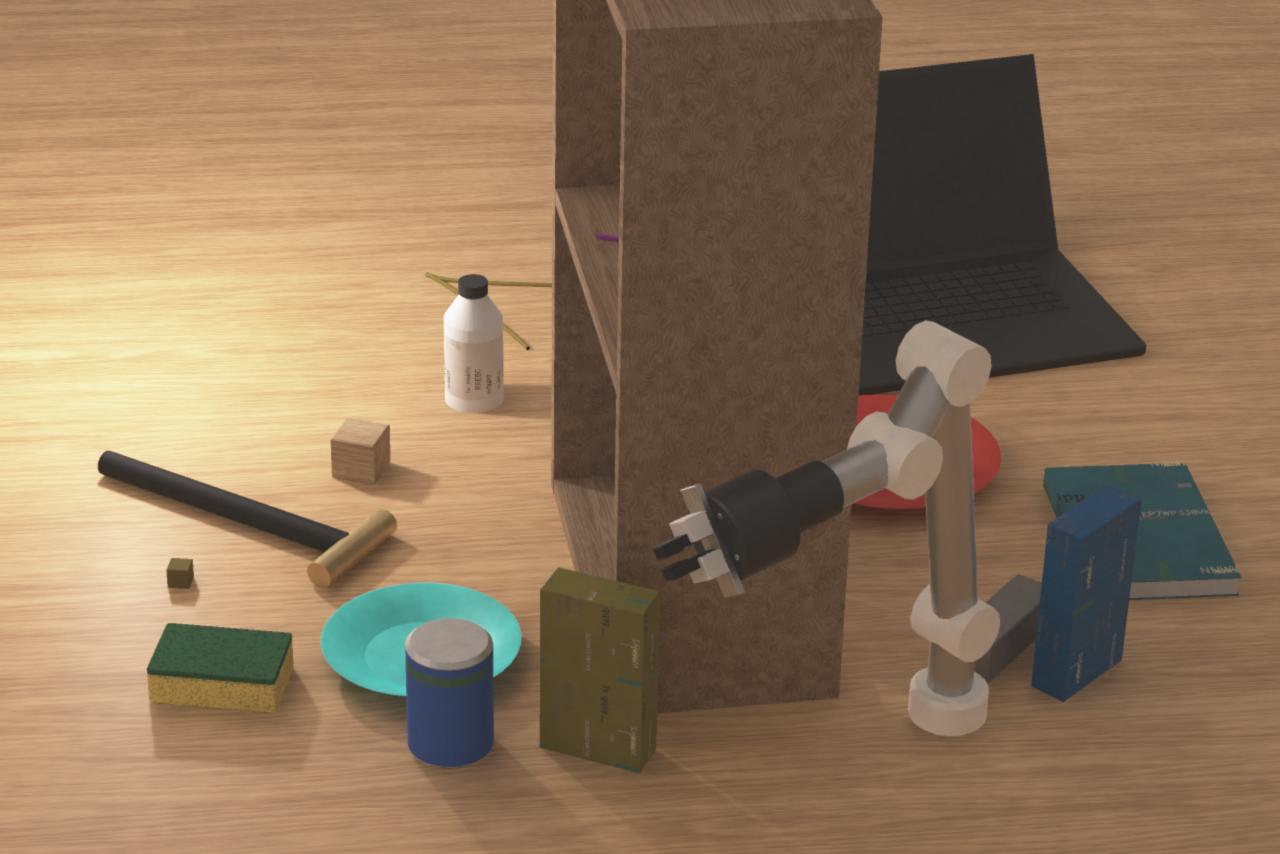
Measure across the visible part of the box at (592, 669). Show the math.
Real span ≈ 10.0 cm
Edges: (540, 668), (657, 672)
Apparent span = √((657 - 540)² + (672 - 668)²) = 117 px
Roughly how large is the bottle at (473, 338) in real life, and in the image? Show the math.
Real span ≈ 14.5 cm
Edges: (473, 274), (473, 412)
Apparent span = 412 - 274 = 138 px
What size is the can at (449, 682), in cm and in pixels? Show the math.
Real span ≈ 12.7 cm
Edges: (448, 618), (451, 768)
Apparent span = √((451 - 448)² + (768 - 618)²) = 150 px
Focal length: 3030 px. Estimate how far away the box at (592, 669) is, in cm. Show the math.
Distance from the camera = focal length × real span / apparent span = 3030 × 10.0 / 117 = 259.0 cm
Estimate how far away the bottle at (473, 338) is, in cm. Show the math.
Distance from the camera = focal length × real span / apparent span = 3030 × 14.5 / 138 = 318.4 cm
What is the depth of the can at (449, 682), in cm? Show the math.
Distance from the camera = focal length × real span / apparent span = 3030 × 12.7 / 150 = 256.5 cm
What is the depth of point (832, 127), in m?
2.388
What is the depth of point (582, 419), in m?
2.922
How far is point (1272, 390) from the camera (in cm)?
316.3
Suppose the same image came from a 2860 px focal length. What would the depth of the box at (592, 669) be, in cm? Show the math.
Distance from the camera = focal length × real span / apparent span = 2860 × 10.0 / 117 = 244.4 cm
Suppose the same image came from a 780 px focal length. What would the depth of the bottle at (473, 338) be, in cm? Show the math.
Distance from the camera = focal length × real span / apparent span = 780 × 14.5 / 138 = 82.0 cm
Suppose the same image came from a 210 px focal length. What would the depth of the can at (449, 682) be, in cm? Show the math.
Distance from the camera = focal length × real span / apparent span = 210 × 12.7 / 150 = 17.8 cm
